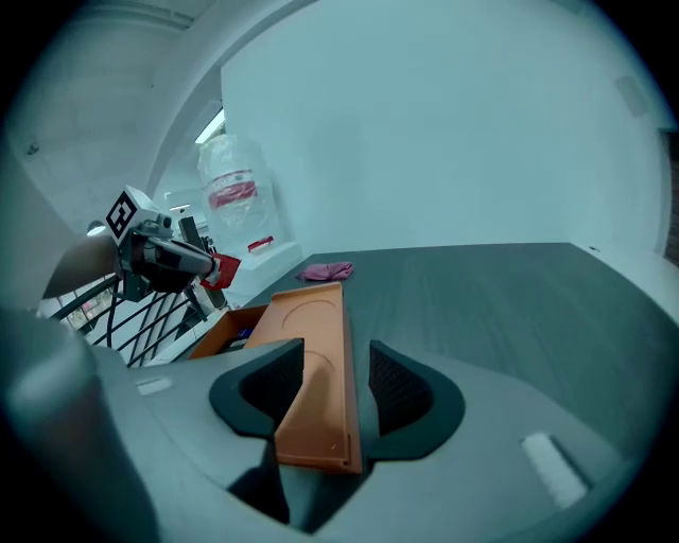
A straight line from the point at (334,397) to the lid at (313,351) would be 2.3 inches long.
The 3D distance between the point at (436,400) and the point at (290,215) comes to 30.0 inches.
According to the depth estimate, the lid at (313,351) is 6.2 inches from the camera.
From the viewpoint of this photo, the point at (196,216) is 121.7 inches away.
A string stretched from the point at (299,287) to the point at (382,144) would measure 21.1 inches.
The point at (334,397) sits 4.1 inches from the camera.
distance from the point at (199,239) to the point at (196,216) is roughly 109.8 inches
